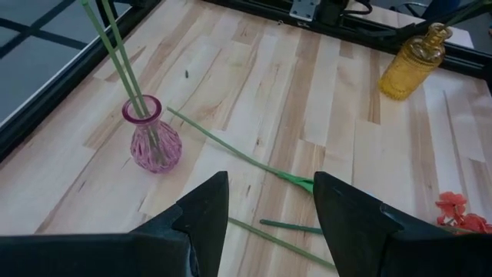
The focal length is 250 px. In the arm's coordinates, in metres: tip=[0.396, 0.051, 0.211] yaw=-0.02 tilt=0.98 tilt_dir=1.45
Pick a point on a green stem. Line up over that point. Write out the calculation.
Green stem: at (234, 221)
Spot straight below the gripper: (233, 267)
Offset right in the picture ≈ 0.000 m
Offset up in the picture ≈ 0.050 m
Picture right, in the arm's axes = (cos(yaw), sin(yaw)) = (cos(-0.02), sin(-0.02)) = (1.000, -0.020)
Picture up, in the arm's axes = (-sin(yaw), cos(yaw)) = (0.020, 1.000)
Move = offset right × picture right + offset up × picture up = 0.000 × (1.000, -0.020) + 0.050 × (0.020, 1.000) = (0.001, 0.050) m
Goal = tip + move = (0.396, 0.051) + (0.001, 0.050) = (0.397, 0.101) m
Length of the move = √(0.001² + 0.050²) = 0.050 m
Already lined up (within 0.02 m)? 0.050 ≥ 0.02, so no
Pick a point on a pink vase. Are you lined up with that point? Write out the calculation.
Pink vase: at (157, 158)
Spot straight below the gripper: (233, 267)
Offset right in the picture ≈ -0.096 m
Offset up in the picture ≈ 0.107 m
Picture right, in the arm's axes = (cos(yaw), sin(yaw)) = (cos(-0.02), sin(-0.02)) = (1.000, -0.020)
Picture up, in the arm's axes = (-sin(yaw), cos(yaw)) = (0.020, 1.000)
Move = offset right × picture right + offset up × picture up = -0.096 × (1.000, -0.020) + 0.107 × (0.020, 1.000) = (-0.094, 0.109) m
Goal = tip + move = (0.396, 0.051) + (-0.094, 0.109) = (0.302, 0.160) m
Length of the move = √((-0.094)² + 0.109²) = 0.144 m
Lined up (within 0.02 m)? 0.144 ≥ 0.02, so no
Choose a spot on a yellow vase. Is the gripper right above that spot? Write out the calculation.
Yellow vase: at (419, 57)
Spot straight below the gripper: (233, 267)
Offset right in the picture ≈ 0.282 m
Offset up in the picture ≈ 0.292 m
Picture right, in the arm's axes = (cos(yaw), sin(yaw)) = (cos(-0.02), sin(-0.02)) = (1.000, -0.020)
Picture up, in the arm's axes = (-sin(yaw), cos(yaw)) = (0.020, 1.000)
Move = offset right × picture right + offset up × picture up = 0.282 × (1.000, -0.020) + 0.292 × (0.020, 1.000) = (0.288, 0.286) m
Goal = tip + move = (0.396, 0.051) + (0.288, 0.286) = (0.684, 0.337) m
Length of the move = √(0.288² + 0.286²) = 0.406 m
Lined up (within 0.02 m)? 0.406 ≥ 0.02, so no
